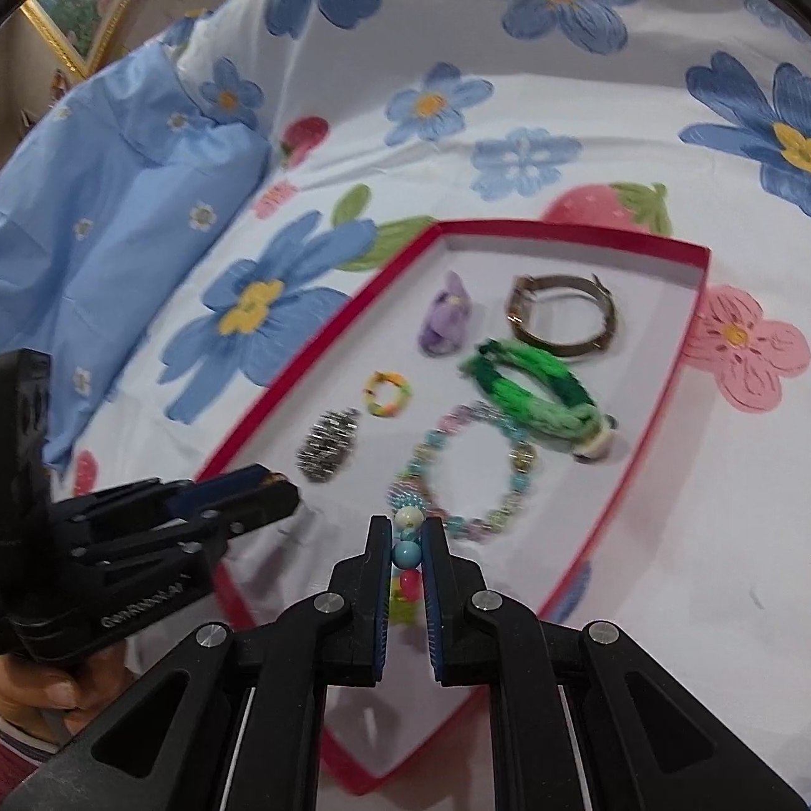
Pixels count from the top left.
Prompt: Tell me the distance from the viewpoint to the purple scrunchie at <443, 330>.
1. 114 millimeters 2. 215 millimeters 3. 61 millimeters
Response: 2. 215 millimeters

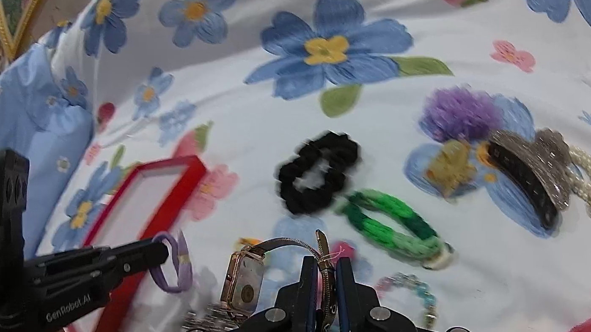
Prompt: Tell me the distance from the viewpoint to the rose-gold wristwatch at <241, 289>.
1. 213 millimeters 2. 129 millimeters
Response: 2. 129 millimeters

